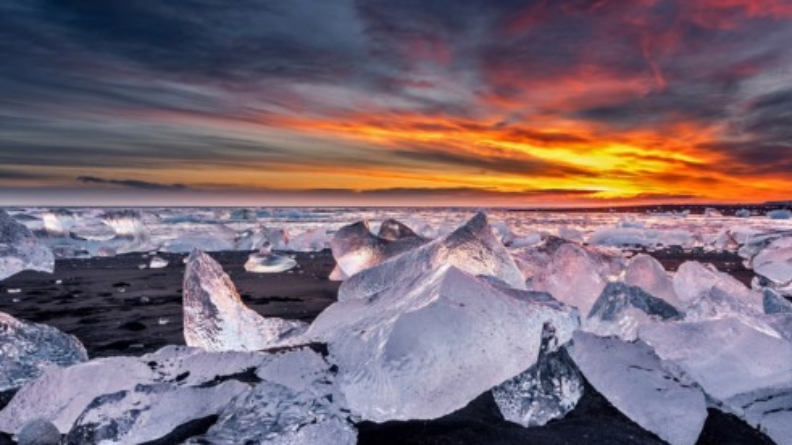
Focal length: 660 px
Would you say the small ice fragment located at <225, 311> or the spot at <176, 399> is farther from the camera? -> the small ice fragment located at <225, 311>
What's the range from the camera to the ice chunk located at <433, 341>? -> about 6.7 feet
Tell me how far it is between the spot at <758, 399> and the ice chunk located at <433, 341>. -> about 3.6 feet
How far is it from the spot at <637, 381> over to the small ice fragment located at <225, 311>? -> about 5.8 feet
What's the as-the-crow-flies distance from the spot at <746, 366> to the spot at <176, 399>? -> about 6.3 feet
Can you tell how far the spot at <637, 381> is from the camera? -> about 7.3 feet
